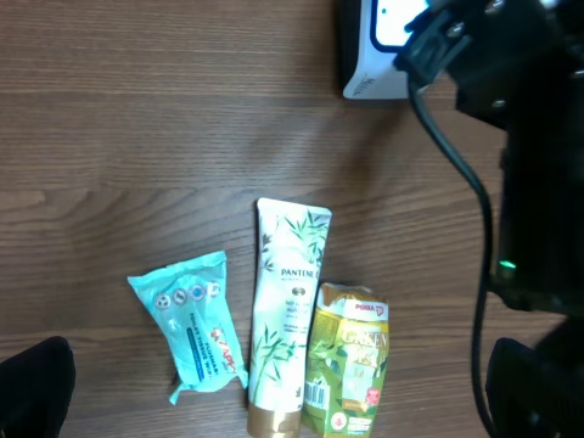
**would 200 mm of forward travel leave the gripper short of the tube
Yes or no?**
yes

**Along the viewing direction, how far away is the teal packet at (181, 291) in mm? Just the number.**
342

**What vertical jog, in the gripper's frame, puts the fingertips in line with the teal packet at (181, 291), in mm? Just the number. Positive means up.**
-134

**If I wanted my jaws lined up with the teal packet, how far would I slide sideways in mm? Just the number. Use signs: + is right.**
-80

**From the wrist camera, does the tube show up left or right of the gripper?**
right

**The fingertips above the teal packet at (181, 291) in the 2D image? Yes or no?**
no

